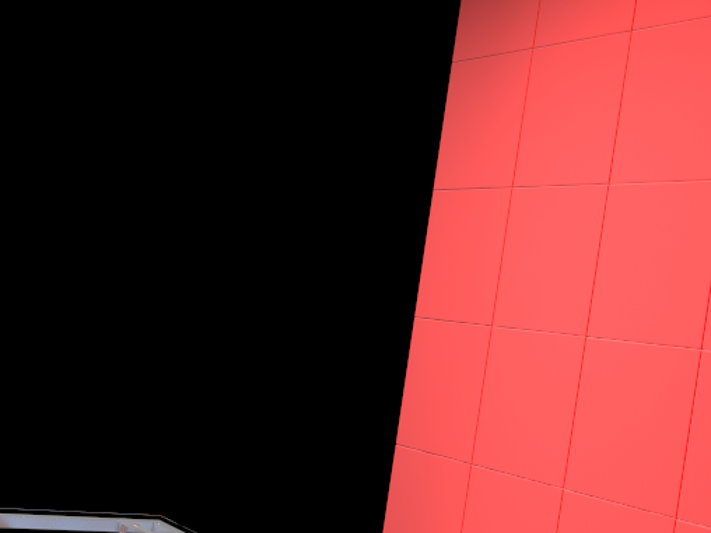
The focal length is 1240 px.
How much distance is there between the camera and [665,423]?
3.62 meters

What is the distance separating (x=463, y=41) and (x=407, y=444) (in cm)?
156

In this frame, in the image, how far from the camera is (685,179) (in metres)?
3.73

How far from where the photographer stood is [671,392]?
3.63 meters

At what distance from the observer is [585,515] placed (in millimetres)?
3843

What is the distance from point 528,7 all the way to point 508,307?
3.58 ft

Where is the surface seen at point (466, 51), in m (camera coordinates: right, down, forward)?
(0.43, -0.82, 4.81)

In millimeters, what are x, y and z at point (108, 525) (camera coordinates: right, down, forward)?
(-496, 521, 2498)

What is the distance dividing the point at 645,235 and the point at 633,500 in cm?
82

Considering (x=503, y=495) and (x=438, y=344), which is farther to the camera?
(x=438, y=344)

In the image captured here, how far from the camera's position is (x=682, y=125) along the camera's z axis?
12.4ft

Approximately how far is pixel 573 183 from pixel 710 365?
0.90m

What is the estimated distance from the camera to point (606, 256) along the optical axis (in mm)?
3961

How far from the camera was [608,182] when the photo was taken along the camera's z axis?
13.2 ft

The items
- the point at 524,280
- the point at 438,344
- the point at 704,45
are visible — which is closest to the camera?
the point at 704,45

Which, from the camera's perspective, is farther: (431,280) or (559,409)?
(431,280)

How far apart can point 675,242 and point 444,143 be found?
4.42 ft

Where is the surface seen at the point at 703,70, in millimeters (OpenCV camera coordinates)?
(1048, -589, 3737)

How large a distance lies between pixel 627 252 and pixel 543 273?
40 cm

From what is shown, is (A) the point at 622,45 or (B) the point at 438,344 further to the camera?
(B) the point at 438,344

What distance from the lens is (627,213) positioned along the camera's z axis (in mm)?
3910

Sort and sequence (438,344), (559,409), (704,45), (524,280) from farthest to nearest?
1. (438,344)
2. (524,280)
3. (559,409)
4. (704,45)

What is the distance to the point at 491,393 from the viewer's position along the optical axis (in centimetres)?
435
